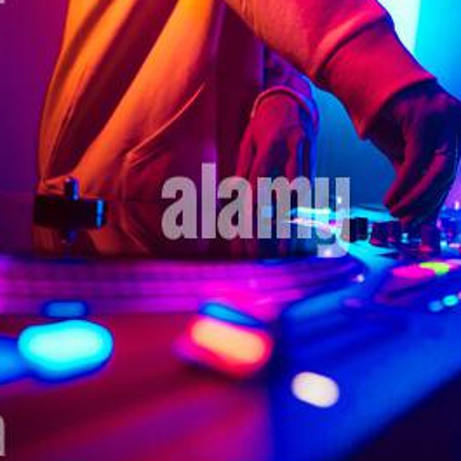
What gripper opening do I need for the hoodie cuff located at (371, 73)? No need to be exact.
~3 inches
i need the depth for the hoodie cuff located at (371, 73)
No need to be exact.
~21 inches
